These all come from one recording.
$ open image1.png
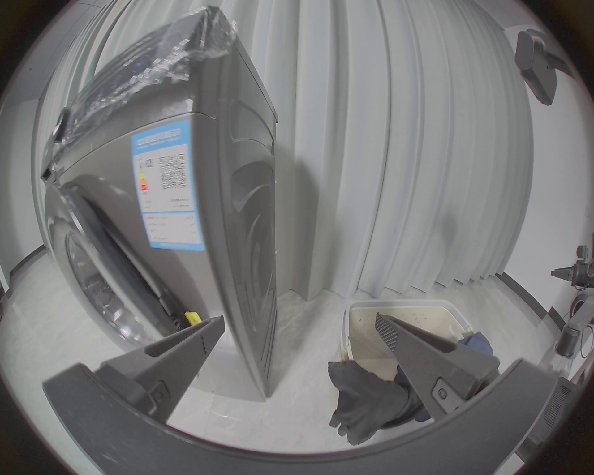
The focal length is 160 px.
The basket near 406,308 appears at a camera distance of 16.0 inches.
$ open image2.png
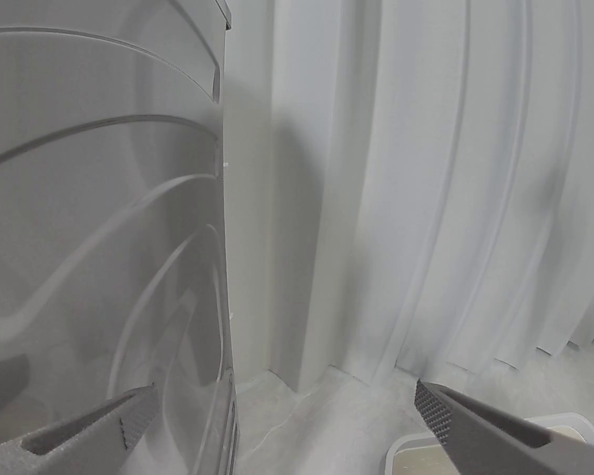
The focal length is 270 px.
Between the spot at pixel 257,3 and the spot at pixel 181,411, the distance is 24.4 inches.
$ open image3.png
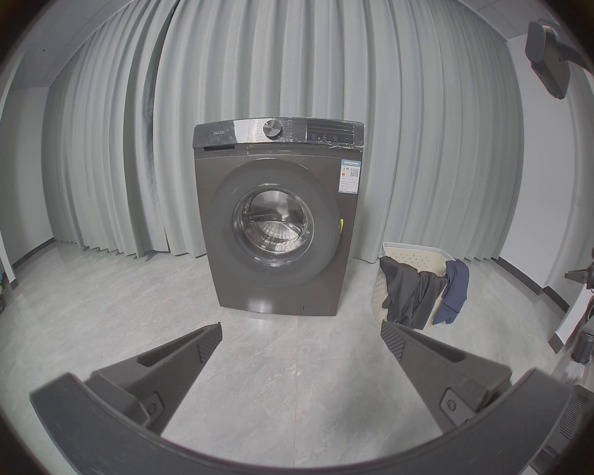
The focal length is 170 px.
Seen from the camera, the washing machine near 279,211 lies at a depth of 24.8 inches.
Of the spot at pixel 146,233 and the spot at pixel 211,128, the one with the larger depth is the spot at pixel 146,233.
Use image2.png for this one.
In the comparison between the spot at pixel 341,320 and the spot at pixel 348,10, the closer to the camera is the spot at pixel 348,10.
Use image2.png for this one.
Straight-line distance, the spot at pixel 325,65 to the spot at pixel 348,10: 4.2 inches.
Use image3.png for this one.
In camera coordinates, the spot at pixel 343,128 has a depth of 18.7 inches.
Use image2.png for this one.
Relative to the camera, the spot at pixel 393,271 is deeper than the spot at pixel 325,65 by 7.2 inches.
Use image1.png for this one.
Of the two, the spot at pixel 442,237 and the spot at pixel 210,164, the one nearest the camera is the spot at pixel 210,164.
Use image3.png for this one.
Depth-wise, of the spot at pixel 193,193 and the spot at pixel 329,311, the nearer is the spot at pixel 329,311.
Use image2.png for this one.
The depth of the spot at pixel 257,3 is 16.1 inches.
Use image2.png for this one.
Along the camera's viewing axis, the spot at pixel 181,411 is 7.8 inches out.
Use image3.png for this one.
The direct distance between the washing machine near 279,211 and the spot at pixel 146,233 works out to 52.1 inches.
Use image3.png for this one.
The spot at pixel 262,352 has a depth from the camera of 23.7 inches.
